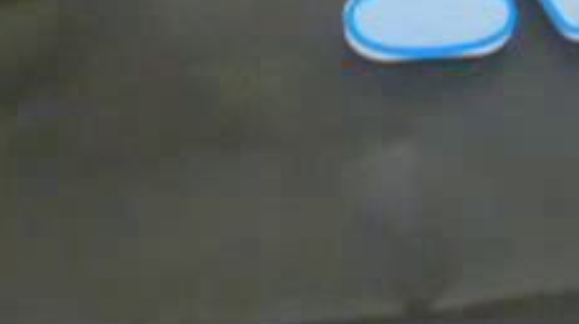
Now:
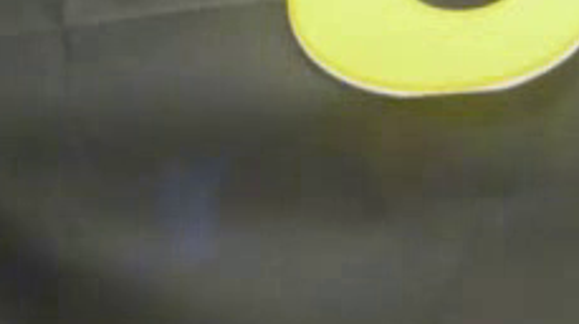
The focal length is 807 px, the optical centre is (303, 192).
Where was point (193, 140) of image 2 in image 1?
out of view
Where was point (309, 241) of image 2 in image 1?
out of view
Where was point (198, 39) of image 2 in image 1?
out of view
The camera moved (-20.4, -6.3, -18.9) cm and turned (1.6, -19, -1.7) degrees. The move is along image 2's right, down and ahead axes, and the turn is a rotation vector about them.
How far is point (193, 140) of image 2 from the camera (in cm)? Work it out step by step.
Same point in image 1: out of view, so can't triangulate
Depth by eye ≈ 78.8 cm
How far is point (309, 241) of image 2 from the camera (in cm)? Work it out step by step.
Same point in image 1: out of view, so can't triangulate
Depth by eye ≈ 77.4 cm
